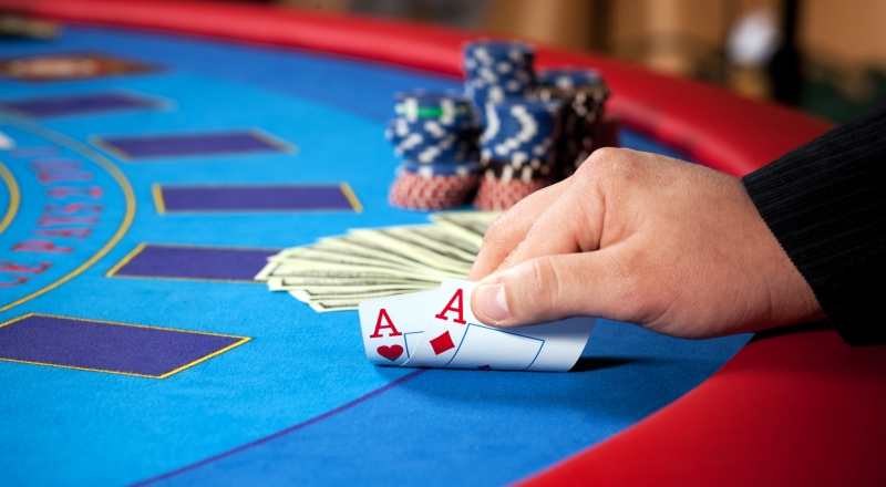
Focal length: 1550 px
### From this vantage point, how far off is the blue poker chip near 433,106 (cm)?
Around 75.0 cm.

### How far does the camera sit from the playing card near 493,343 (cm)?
Around 53.0 cm.

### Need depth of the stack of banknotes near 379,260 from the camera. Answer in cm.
Around 64.4 cm.

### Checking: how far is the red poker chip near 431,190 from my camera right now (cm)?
Around 74.2 cm.

